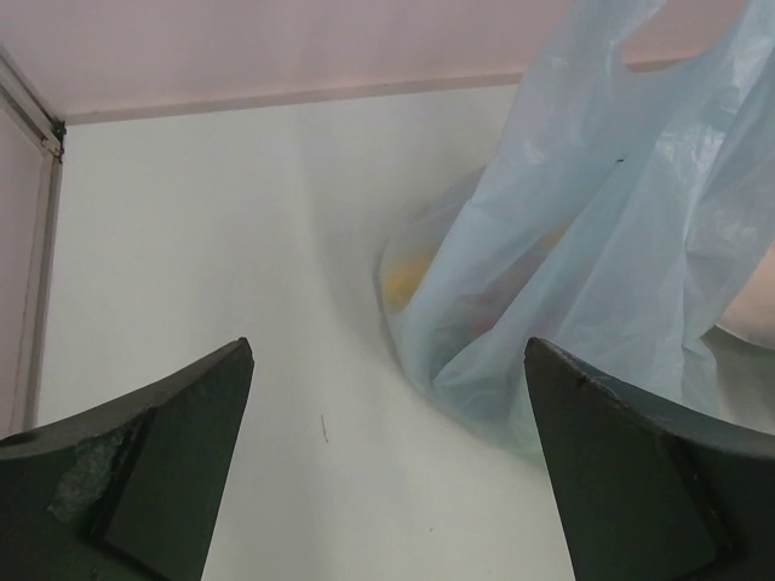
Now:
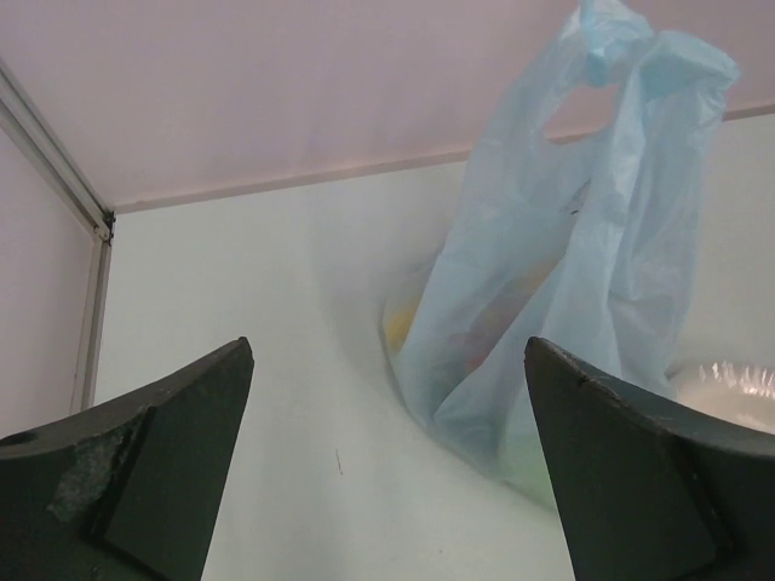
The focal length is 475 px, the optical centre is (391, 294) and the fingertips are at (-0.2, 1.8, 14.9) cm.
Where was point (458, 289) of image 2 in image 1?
[480, 246]
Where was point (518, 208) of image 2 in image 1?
[574, 153]
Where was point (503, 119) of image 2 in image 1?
[573, 32]
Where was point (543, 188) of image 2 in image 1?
[608, 128]
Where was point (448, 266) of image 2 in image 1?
[474, 218]
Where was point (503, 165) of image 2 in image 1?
[563, 95]
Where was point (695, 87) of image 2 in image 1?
out of view
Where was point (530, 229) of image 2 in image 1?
[584, 179]
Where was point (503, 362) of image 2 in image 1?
[522, 323]
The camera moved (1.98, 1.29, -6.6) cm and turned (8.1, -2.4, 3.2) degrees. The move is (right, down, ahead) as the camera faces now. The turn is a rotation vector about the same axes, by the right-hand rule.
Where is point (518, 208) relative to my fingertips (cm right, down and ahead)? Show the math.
In image 1: (574, 153)
Lens distortion: small
With the camera's turn undone = (574, 153) rotated by (-8.1, 2.4, -3.2) degrees = (585, 212)
Shift in x = 585 - 518 = 67 px
Pixels from centre = 585 - 391 = 194 px
Depth = (focal length × move right - pixels from centre × move ahead) / shift = (475 × 1.98 - 194 × (-6.6)) / 67 = (940.5 - (-1280.4)) / 67 = 2220.9 / 67 = 33.1 cm
Right of the camera = (x - centre x) × depth / focal length = (518 - 391) × 33.1 / 475 = 8.8 cm
Down from the camera = (y - centre y) × depth / focal length = (208 - 294) × 33.1 / 475 = -6.0 cm
From the fingertips = (right, down, depth) - fingertips = (8.8, -6.0, 33.1) - (-0.2, 1.8, 14.9) = (9.0, -7.8, 18.2) cm
Between the fingers? no
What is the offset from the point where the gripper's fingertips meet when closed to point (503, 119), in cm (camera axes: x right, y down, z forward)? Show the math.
In image 1: (573, 32)
Lens distortion: small
With the camera's turn undone = (573, 32) rotated by (-8.1, 2.4, -3.2) degrees = (571, 101)
Shift in x = 571 - 503 = 68 px
Pixels from centre = 571 - 391 = 180 px
Depth = (focal length × move right - pixels from centre × move ahead) / shift = (475 × 1.98 - 180 × (-6.6)) / 68 = (940.5 - (-1188)) / 68 = 2128.5 / 68 = 31.3 cm
Right of the camera = (x - centre x) × depth / focal length = (503 - 391) × 31.3 / 475 = 7.4 cm
Down from the camera = (y - centre y) × depth / focal length = (119 - 294) × 31.3 / 475 = -11.5 cm
From the fingertips = (right, down, depth) - fingertips = (7.4, -11.5, 31.3) - (-0.2, 1.8, 14.9) = (7.6, -13.3, 16.4) cm
Between the fingers? no
